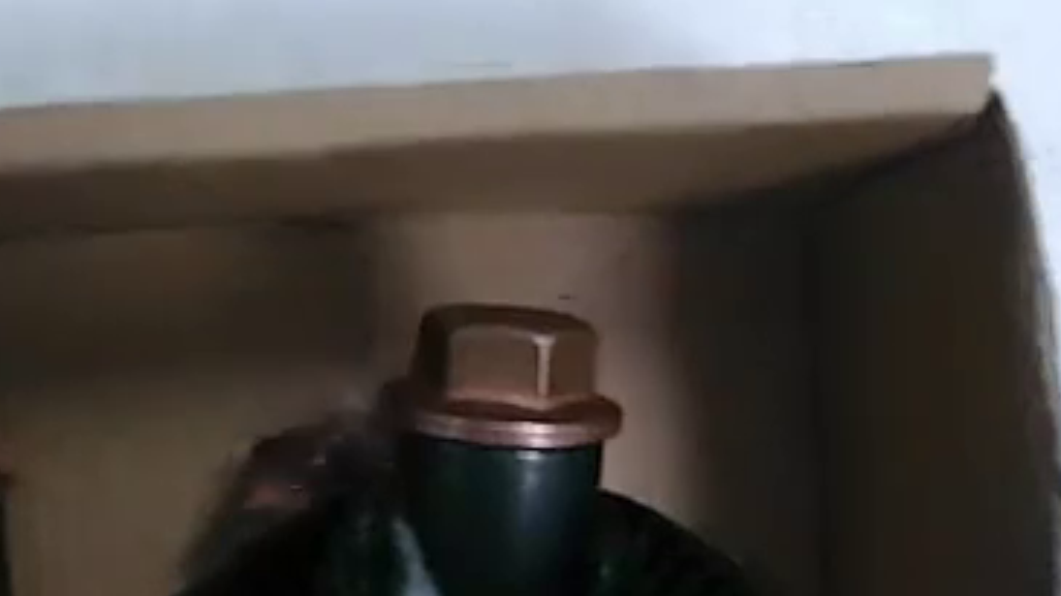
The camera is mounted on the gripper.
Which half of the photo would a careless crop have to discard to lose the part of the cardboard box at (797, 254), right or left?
Right
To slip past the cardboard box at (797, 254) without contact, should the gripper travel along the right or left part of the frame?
Left
